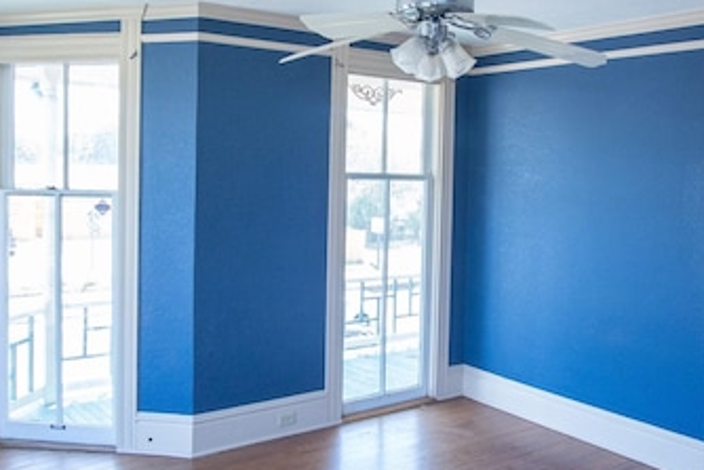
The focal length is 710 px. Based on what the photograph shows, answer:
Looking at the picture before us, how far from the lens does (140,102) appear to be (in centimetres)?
424

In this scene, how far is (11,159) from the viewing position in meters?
4.45

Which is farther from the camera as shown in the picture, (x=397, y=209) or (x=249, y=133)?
(x=397, y=209)

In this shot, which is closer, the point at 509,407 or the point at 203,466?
the point at 203,466

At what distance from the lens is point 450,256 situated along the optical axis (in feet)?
17.6

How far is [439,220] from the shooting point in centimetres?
528

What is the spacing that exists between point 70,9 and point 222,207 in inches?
58.8

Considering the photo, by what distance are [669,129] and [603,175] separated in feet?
1.66

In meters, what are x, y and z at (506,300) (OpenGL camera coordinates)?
(1.13, -0.47, -5.16)

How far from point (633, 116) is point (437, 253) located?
68.0 inches

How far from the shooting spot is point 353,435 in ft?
15.4

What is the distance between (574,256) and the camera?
4645mm

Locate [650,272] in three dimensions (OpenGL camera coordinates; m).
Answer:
(1.79, -0.23, -4.21)

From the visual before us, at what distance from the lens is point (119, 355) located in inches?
171

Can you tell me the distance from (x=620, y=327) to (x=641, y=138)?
1173 millimetres

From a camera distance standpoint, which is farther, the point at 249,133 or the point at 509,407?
the point at 509,407

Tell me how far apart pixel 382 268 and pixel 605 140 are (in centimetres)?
176

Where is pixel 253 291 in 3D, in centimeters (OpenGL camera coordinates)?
(-60, -35, -445)

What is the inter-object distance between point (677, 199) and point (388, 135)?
1.98 meters

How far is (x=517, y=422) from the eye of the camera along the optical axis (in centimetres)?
496

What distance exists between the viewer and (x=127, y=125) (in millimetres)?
4264
